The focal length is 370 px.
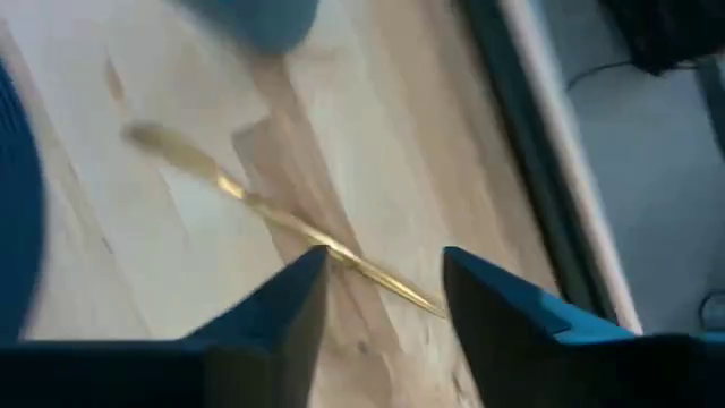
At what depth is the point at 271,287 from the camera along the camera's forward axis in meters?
0.076

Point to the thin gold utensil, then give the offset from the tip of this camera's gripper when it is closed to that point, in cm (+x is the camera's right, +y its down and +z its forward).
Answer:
(283,220), offset (-5.8, -0.9, 11.3)

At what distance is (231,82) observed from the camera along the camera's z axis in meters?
0.216

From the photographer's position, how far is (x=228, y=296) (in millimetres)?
224

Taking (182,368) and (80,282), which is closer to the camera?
(182,368)

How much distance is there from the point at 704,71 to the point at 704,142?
0.044 m

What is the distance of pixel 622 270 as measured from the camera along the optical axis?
0.807 ft

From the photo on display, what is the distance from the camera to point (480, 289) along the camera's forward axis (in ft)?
0.264

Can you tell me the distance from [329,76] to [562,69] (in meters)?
0.143

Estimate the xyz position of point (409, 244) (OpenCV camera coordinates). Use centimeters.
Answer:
(2.9, 2.4, 22.6)

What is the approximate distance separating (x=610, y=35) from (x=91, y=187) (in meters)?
0.327

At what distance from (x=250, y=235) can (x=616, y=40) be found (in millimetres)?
254

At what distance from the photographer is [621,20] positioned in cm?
22.2

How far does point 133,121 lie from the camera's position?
21.5 centimetres

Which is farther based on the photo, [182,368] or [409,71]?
[409,71]

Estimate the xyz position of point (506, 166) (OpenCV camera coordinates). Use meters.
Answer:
(0.088, -0.023, 0.224)

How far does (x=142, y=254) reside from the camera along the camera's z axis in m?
0.220
